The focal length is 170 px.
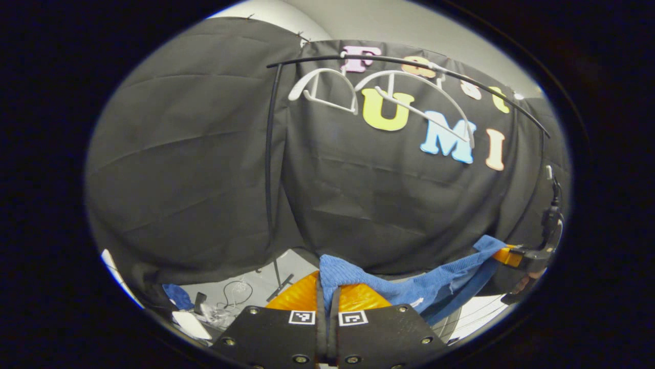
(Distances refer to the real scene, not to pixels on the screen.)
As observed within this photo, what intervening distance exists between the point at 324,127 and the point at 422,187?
0.839 metres

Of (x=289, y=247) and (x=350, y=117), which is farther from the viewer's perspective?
(x=289, y=247)

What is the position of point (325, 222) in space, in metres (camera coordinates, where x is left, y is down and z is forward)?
(0.014, 0.336, 1.343)

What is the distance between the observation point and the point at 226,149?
31.68 inches

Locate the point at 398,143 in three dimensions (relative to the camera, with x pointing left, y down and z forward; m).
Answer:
(-0.478, -0.332, 0.976)

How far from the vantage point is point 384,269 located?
1.335 metres

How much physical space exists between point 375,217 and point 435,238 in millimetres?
568

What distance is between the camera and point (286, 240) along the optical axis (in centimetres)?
151.4

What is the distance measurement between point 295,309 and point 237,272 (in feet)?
4.741

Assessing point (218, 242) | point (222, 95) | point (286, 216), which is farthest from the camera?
point (286, 216)

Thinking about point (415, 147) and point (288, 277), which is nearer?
point (415, 147)

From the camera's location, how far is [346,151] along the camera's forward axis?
1103 millimetres

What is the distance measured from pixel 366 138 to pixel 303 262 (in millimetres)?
1333

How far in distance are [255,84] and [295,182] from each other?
907 millimetres

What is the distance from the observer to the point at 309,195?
131.3 centimetres

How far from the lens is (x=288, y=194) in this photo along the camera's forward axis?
54.53 inches

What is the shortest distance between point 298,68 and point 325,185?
1134 millimetres

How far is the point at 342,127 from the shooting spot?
1.062 meters

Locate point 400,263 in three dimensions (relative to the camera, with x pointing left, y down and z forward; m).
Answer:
(-0.690, 0.801, 1.262)

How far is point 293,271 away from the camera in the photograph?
4.200 ft

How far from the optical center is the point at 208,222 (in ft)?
2.616

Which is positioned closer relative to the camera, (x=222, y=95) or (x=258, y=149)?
(x=222, y=95)

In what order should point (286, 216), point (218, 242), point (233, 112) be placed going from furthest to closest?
point (286, 216) → point (218, 242) → point (233, 112)
